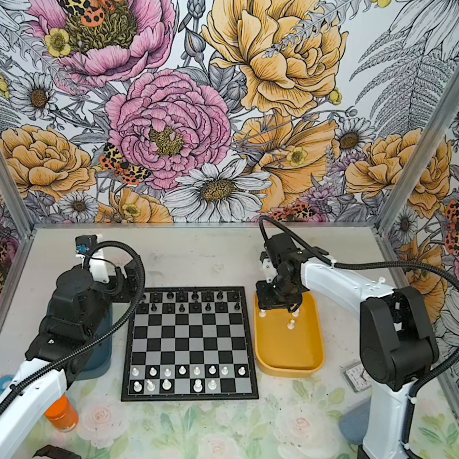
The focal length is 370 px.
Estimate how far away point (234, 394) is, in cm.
86.4
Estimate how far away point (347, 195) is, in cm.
119.5
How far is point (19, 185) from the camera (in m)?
1.149
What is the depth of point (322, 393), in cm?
88.6
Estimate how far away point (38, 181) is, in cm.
114.1
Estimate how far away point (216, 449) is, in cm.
80.7
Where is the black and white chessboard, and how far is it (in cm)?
(199, 346), 93.9 cm
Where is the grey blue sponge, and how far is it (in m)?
(354, 423), 0.834 m
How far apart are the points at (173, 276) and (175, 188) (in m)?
0.277
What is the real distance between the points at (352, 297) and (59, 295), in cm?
45.9
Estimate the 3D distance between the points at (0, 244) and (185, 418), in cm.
74.2
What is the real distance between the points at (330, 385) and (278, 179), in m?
0.601
